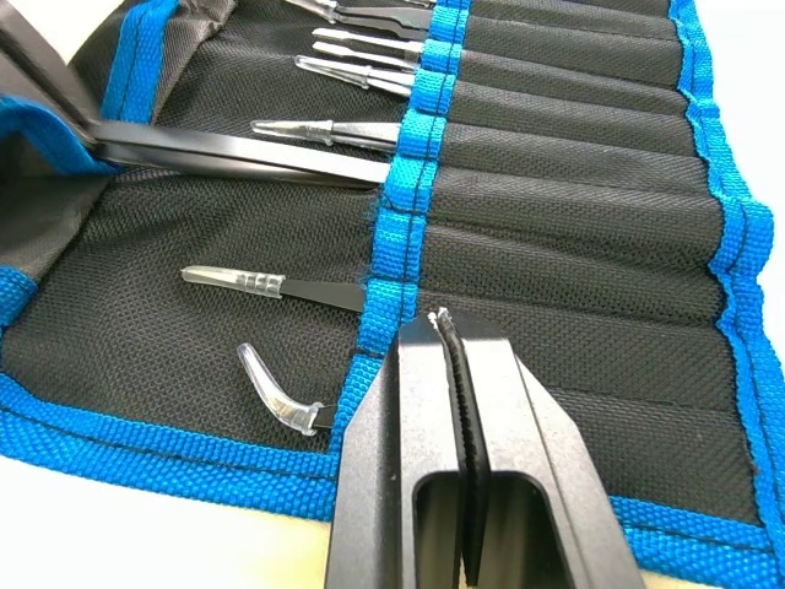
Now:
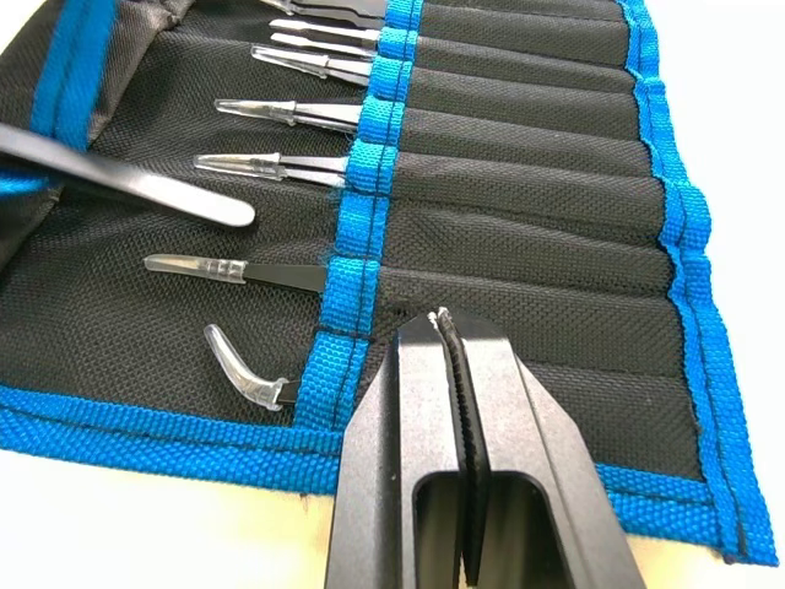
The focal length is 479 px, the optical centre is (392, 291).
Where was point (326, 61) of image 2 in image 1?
[369, 71]
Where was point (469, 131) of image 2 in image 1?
[513, 148]
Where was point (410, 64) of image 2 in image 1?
[453, 77]
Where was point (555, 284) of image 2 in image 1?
[601, 312]
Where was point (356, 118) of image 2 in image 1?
[395, 136]
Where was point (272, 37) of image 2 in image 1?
[315, 46]
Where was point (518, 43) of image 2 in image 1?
[565, 59]
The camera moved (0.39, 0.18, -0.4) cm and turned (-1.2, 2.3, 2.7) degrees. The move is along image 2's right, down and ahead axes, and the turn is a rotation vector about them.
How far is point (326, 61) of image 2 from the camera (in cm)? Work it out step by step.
Match in image 1: (369, 71)
Lens distortion: small
Without the rotation = (369, 71) rotated by (1.2, -2.3, -2.7) degrees = (339, 60)
Parallax in x = 339 - 326 = 13 px
Pixels from centre = 339 - 392 = -53 px
Depth = (focal length · move right - pixels from centre · move ahead) / parallax = (479 · 0.39 - (-53) · (-0.4)) / 13 = (186.81 - 21.2) / 13 = 165.61 / 13 = 12.7 cm
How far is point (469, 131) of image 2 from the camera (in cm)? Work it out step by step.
Match in image 1: (513, 148)
Lens distortion: small
Without the rotation = (513, 148) rotated by (1.2, -2.3, -2.7) degrees = (486, 133)
Parallax in x = 486 - 469 = 17 px
Pixels from centre = 486 - 392 = 94 px
Depth = (focal length · move right - pixels from centre · move ahead) / parallax = (479 · 0.39 - 94 · (-0.4)) / 17 = (186.81 - (-37.6)) / 17 = 224.41 / 17 = 13.2 cm
